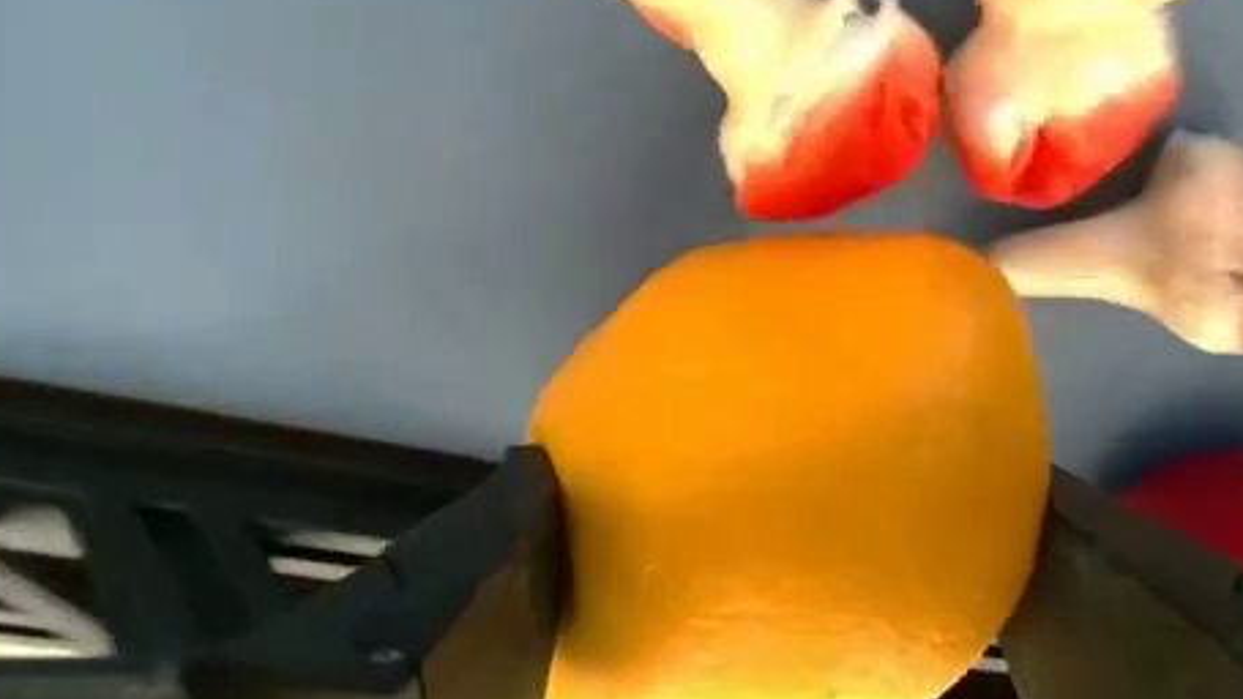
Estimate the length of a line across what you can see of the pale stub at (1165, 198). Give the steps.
Actual size ≈ 2.3 cm
Edge pixels: (1132, 309), (1185, 134)
Size in pixels = sqrt((1185 - 1132)^2 + (309 - 134)^2) = 183 px
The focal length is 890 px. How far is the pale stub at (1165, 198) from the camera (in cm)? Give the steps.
Depth = focal length * actual size / size in pixels = 890 * 2.3 / 183 = 11.2 cm
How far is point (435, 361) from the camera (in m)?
0.154
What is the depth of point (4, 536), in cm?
15.0
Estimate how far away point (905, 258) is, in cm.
8.9
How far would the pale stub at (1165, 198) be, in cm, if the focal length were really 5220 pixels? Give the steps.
Depth = focal length * actual size / size in pixels = 5220 * 2.3 / 183 = 65.6 cm
